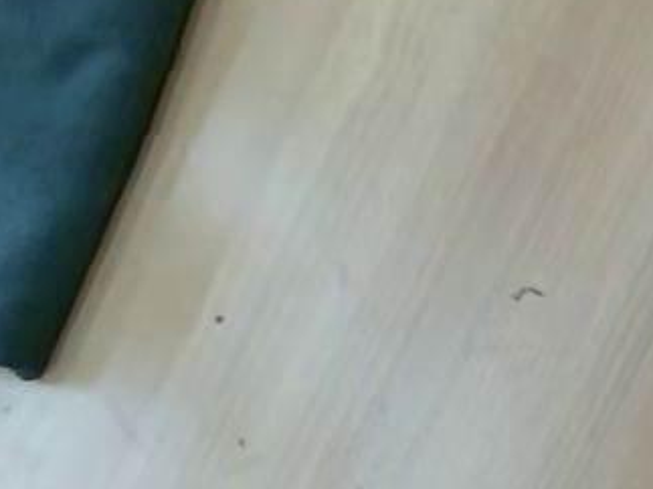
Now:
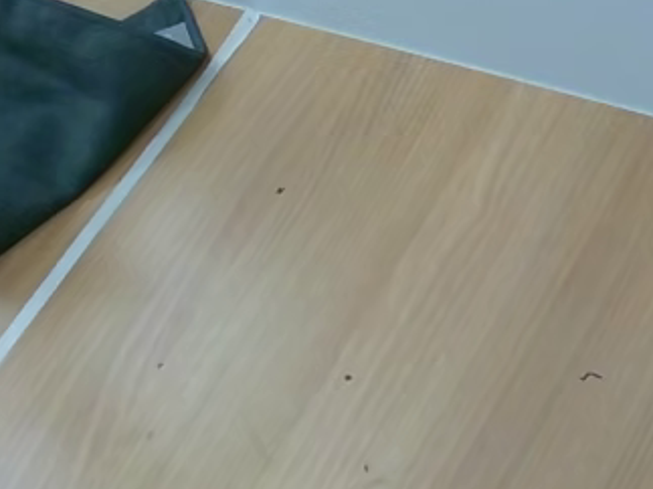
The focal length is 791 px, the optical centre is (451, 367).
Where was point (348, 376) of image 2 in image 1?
[221, 315]
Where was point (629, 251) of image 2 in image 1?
[584, 96]
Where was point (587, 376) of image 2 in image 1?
[523, 293]
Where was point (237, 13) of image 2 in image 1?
out of view
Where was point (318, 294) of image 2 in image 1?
[185, 205]
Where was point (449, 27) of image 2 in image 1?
out of view
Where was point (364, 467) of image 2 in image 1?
[241, 439]
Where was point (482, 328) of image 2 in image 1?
[383, 233]
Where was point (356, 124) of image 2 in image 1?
out of view
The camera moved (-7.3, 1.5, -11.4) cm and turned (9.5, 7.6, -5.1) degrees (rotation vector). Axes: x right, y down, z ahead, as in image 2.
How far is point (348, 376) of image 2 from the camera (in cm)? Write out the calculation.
In image 1: (221, 315)
Lens distortion: small
With the camera's turn undone = (221, 315) rotated by (-9.5, -7.6, 5.1) degrees = (102, 421)
Disparity in x = 102 − 348 = -246 px
Pixels from centre = 102 − 451 = -349 px
Depth = (focal length × move right − pixels from centre × move ahead) / disparity = (791 × (-7.3) − (-349) × (-11.4)) / (-246) = (-5774.3 − 3978.6) / (-246) = -9752.9 / (-246) = 39.6 cm
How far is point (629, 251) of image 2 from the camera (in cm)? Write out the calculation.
In image 1: (584, 96)
Lens distortion: small
With the camera's turn undone = (584, 96) rotated by (-9.5, -7.6, 5.1) degrees = (491, 246)
Disparity in x = 491 − 629 = -138 px
Pixels from centre = 491 − 451 = 40 px
Depth = (focal length × move right − pixels from centre × move ahead) / disparity = (791 × (-7.3) − 40 × (-11.4)) / (-138) = (-5774.3 − (-456)) / (-138) = -5318.3 / (-138) = 38.5 cm
